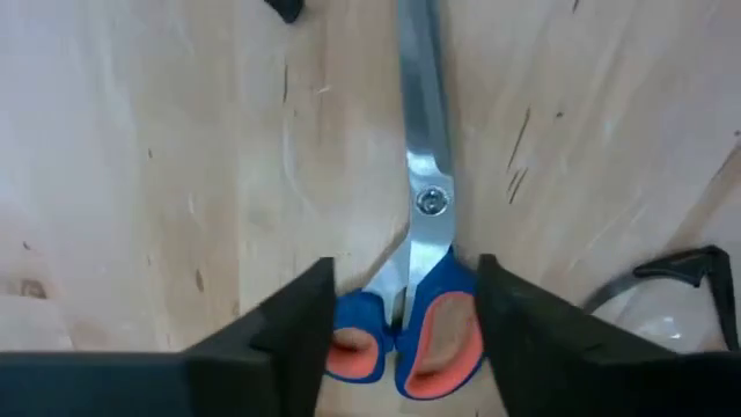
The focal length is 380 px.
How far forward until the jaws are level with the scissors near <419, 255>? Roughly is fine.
4 cm
